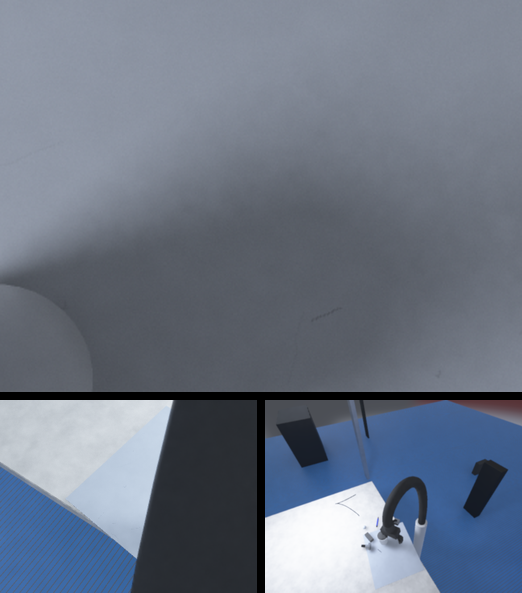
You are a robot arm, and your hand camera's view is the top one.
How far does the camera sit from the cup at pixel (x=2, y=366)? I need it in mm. about 154 mm
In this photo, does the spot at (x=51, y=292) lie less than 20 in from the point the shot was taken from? yes
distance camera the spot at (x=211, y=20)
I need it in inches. about 9.1 in
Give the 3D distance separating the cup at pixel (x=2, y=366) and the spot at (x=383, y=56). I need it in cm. about 13.2 cm
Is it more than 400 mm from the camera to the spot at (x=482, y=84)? no
